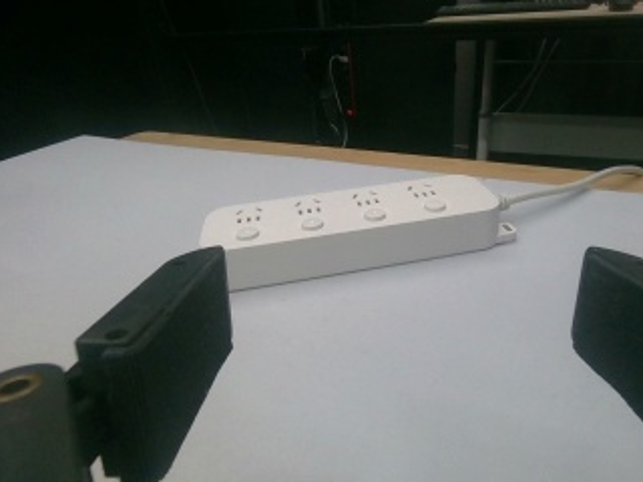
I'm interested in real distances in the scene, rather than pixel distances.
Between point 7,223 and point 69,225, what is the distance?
0.218 feet

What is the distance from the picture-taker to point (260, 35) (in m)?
1.310

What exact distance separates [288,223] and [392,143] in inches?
83.46

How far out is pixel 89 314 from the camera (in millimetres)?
280

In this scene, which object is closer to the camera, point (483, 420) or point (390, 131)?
point (483, 420)

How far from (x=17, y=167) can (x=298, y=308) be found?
511 millimetres

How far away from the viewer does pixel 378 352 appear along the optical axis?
0.734 ft

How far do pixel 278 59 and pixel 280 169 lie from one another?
141.7 cm

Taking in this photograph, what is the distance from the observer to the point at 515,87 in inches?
72.68

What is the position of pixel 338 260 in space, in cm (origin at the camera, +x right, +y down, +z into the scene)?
(1.2, 1.2, 28.6)

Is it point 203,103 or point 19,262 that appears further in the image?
point 203,103

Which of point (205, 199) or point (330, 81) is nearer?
point (205, 199)

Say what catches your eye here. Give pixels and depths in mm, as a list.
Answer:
- power strip (354,229): 277 mm

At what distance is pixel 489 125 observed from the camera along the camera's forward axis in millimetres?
1748

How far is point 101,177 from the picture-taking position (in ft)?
1.698

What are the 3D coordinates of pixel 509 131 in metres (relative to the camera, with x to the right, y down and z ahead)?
(0.779, -0.455, 1.754)

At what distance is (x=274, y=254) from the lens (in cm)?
27.7

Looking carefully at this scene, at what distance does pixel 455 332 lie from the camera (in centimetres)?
23.0
